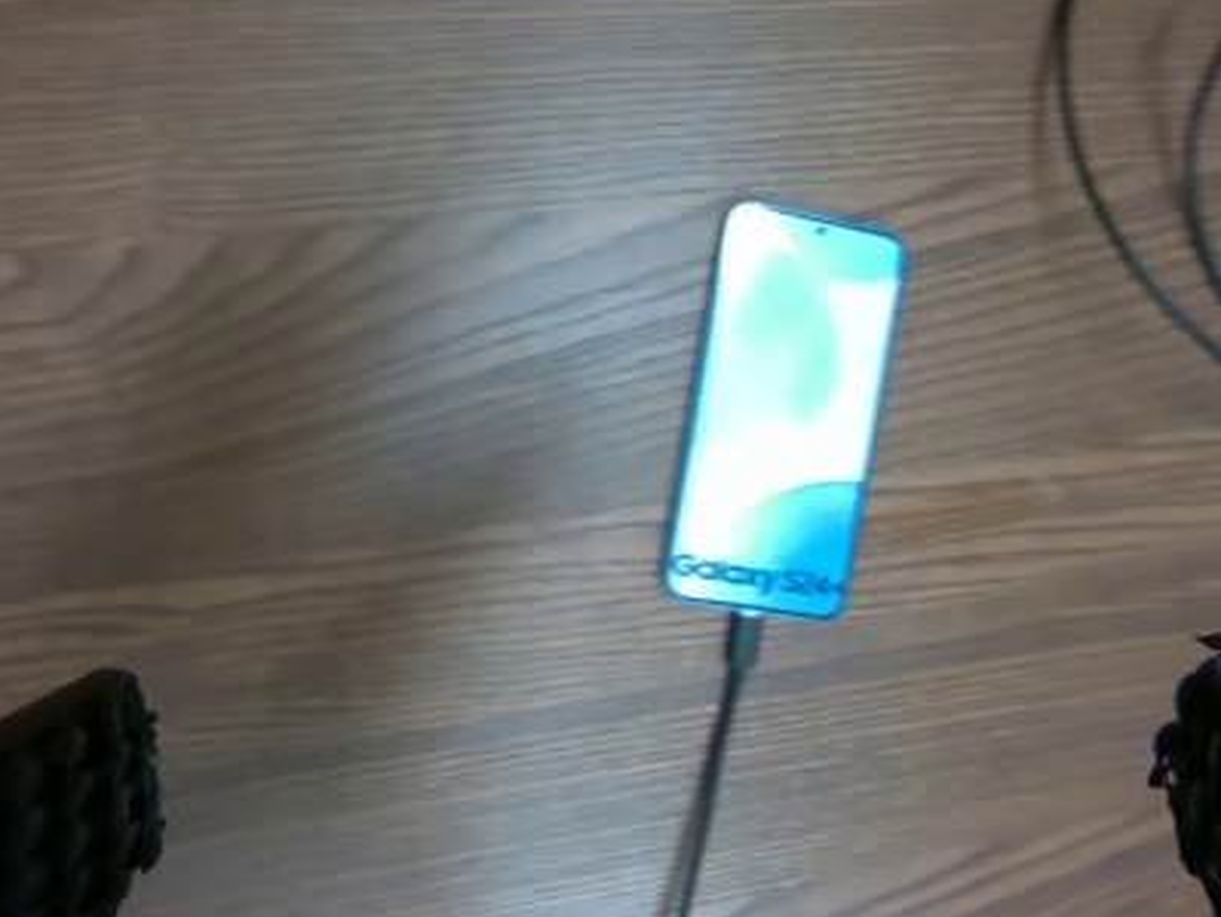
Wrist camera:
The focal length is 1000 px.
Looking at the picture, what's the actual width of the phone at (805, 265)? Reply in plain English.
The phone at (805, 265) has a width of 0.076 metres.
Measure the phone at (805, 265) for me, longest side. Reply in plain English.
Judging from the image, the phone at (805, 265) is about 0.159 metres long.
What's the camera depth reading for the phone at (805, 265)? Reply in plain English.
The scene depth at the phone at (805, 265) is 0.396 metres.
